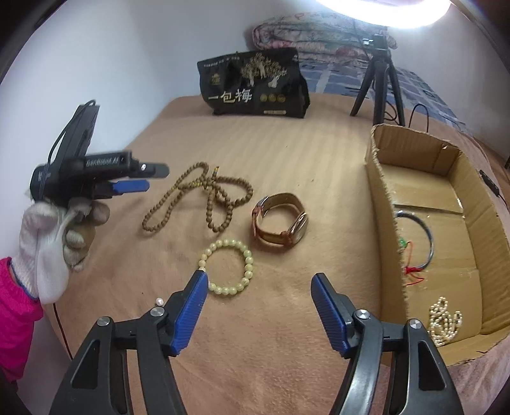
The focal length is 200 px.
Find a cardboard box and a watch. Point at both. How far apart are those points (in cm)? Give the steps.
Cardboard box: pixel (417, 172), depth ≈ 20.9 cm
Watch: pixel (287, 238), depth ≈ 18.4 cm
Gap in the image plane ≈ 22.4 cm
Depth gap = 20.9 - 18.4 = 2.5 cm
Total distance = sqrt(gap in the image plane^2 + depth gap^2) = sqrt(22.4^2 + 2.5^2) = 22.5 cm
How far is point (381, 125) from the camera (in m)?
0.189
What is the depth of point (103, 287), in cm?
20.9
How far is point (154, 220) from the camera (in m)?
0.256
